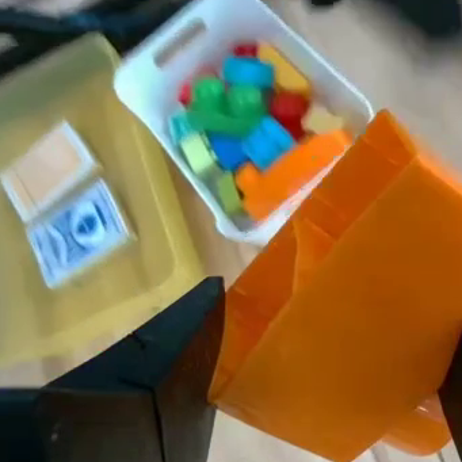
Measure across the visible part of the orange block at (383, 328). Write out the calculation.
Physical size ~ 4.6 cm
Edges: (275, 237), (443, 378)
Size in pixels = sqrt((443 - 275)**2 + (378 - 237)**2) = 219 px
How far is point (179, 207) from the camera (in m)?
0.402
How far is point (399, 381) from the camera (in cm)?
8.8
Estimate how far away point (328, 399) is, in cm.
8.9
